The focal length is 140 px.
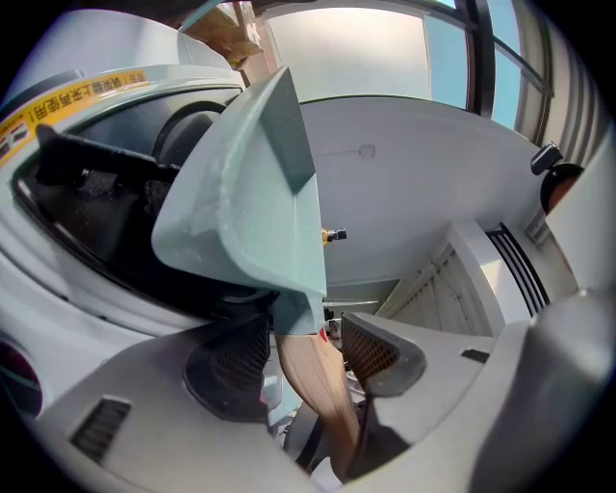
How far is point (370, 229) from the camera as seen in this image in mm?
1430

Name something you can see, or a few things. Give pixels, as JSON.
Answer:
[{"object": "handle", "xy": [309, 371]}]

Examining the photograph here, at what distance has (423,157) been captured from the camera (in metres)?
0.834

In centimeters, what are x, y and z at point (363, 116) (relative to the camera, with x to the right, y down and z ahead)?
(34.9, -80.7, 70.0)

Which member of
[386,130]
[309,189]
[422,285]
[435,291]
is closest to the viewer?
[309,189]

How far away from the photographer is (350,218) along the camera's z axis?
52.23 inches

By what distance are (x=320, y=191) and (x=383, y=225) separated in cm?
75.5

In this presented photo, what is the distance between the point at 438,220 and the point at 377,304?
357.8 centimetres

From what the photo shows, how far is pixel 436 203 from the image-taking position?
1.123 meters

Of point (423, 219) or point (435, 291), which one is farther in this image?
point (435, 291)

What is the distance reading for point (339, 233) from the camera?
1.340 ft

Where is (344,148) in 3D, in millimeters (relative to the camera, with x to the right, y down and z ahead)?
(248, -660, 866)

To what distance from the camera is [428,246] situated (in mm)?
1612

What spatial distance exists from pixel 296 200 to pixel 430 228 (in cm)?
184.6

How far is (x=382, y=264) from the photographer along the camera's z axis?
6.310 ft

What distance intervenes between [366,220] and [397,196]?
0.361 meters

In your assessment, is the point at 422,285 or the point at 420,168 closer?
the point at 420,168

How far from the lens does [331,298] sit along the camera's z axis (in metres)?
3.602
